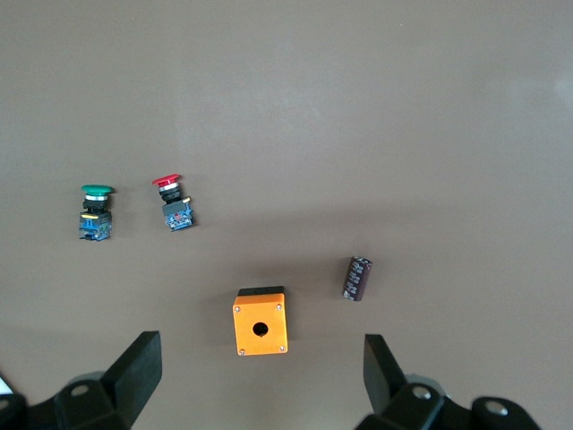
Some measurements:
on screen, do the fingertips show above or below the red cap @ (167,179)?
Below.
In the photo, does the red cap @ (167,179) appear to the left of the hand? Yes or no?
Yes.
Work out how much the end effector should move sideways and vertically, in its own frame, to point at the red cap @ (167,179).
15.7 cm left, then 7.3 cm up.
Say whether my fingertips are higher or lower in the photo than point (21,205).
Lower.
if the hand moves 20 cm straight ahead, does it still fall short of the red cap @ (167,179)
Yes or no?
Yes.
